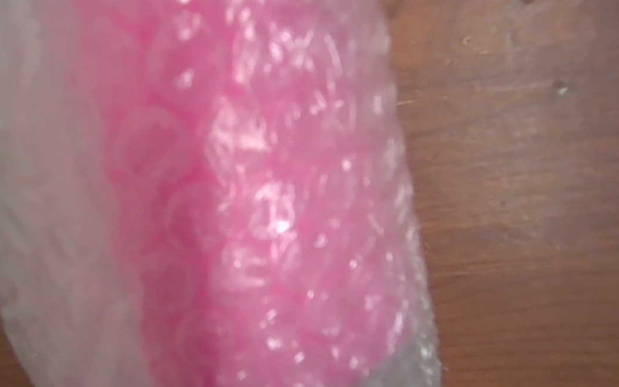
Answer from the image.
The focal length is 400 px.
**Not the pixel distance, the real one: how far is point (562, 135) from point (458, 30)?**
4 cm

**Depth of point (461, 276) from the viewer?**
15 cm

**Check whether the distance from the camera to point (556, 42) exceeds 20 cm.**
no

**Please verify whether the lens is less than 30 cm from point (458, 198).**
yes

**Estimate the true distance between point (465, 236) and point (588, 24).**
7 cm

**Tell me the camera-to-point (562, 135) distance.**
14 cm

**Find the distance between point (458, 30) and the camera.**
13 cm

